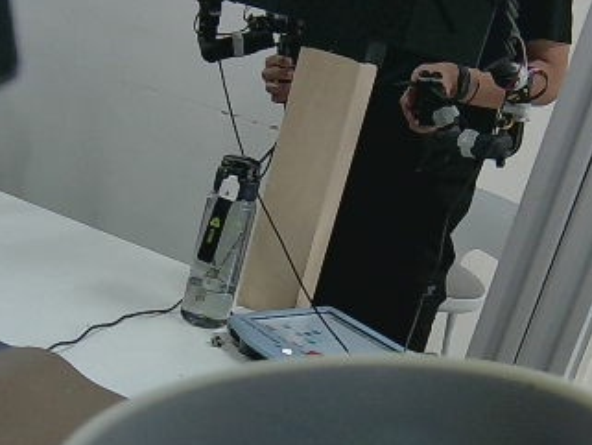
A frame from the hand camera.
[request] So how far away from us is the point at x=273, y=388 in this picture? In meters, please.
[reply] 0.151 m
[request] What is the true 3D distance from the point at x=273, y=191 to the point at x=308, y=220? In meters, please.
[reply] 0.068 m
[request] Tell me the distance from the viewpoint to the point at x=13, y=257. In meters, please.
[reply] 1.246 m
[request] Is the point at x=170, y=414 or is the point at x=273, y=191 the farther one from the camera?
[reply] the point at x=273, y=191
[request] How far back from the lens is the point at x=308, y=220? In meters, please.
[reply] 1.259 m
